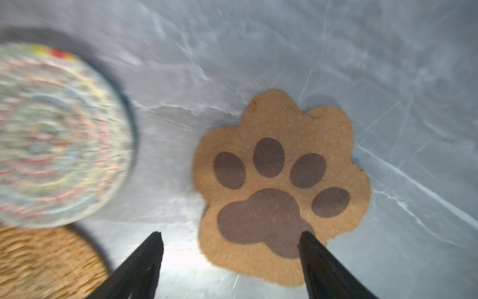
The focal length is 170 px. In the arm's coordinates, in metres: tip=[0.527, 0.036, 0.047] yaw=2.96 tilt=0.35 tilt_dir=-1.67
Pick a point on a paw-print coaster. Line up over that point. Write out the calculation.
Paw-print coaster: at (279, 182)
Spot straight below the gripper: (232, 219)
Offset right in the image ≈ 0.032 m
Offset up in the image ≈ 0.025 m
Image right, in the arm's axes = (cos(yaw), sin(yaw)) = (cos(2.96), sin(2.96)) = (-0.984, 0.181)
Image up, in the arm's axes = (-sin(yaw), cos(yaw)) = (-0.181, -0.984)
Move = offset right × image right + offset up × image up = 0.032 × (-0.984, 0.181) + 0.025 × (-0.181, -0.984) = (-0.036, -0.019) m
Goal = tip + move = (0.527, 0.036) + (-0.036, -0.019) = (0.491, 0.017) m
Distance to move = √((-0.036)² + (-0.019)²) = 0.041 m
Lined up before the move (within 0.02 m)? 0.041 ≥ 0.02, so no
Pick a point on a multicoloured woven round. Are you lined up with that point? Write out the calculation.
Multicoloured woven round: at (67, 137)
Spot straight below the gripper: (232, 219)
Offset right in the image ≈ -0.103 m
Offset up in the image ≈ 0.053 m
Image right, in the arm's axes = (cos(yaw), sin(yaw)) = (cos(2.96), sin(2.96)) = (-0.984, 0.181)
Image up, in the arm's axes = (-sin(yaw), cos(yaw)) = (-0.181, -0.984)
Move = offset right × image right + offset up × image up = -0.103 × (-0.984, 0.181) + 0.053 × (-0.181, -0.984) = (0.092, -0.071) m
Goal = tip + move = (0.527, 0.036) + (0.092, -0.071) = (0.619, -0.035) m
Distance to move = √(0.092² + (-0.071)²) = 0.116 m
Lined up (within 0.02 m)? 0.116 ≥ 0.02, so no
